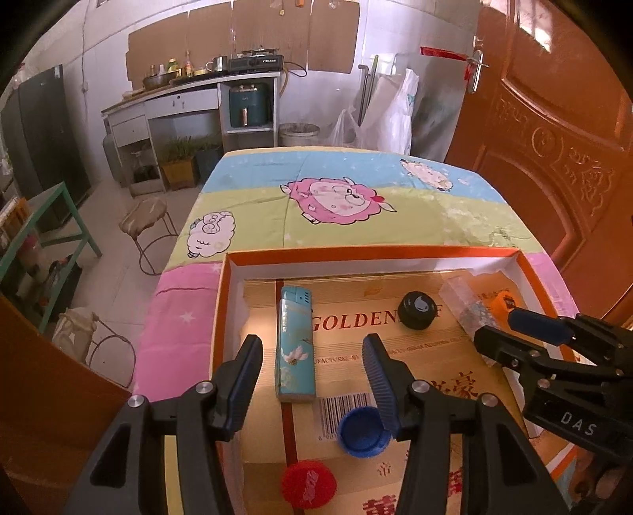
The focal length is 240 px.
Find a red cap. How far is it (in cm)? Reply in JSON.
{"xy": [309, 483], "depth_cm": 9.1}
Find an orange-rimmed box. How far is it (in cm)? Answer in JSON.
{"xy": [372, 252], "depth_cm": 18.2}
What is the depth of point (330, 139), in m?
1.024
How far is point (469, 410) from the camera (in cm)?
6.4
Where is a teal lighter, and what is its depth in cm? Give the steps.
Position in the image: (297, 345)
Edges: (277, 344), (313, 343)
Size in pixels = √((313 - 277)² + (344 - 343)²) = 36 px
True size ≈ 2.2 cm
Distance = focal length × true size / size in pixels = 240 × 2.2 / 36 = 14.7 cm
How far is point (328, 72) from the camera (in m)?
1.296
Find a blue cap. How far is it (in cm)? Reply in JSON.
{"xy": [362, 432], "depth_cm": 11.2}
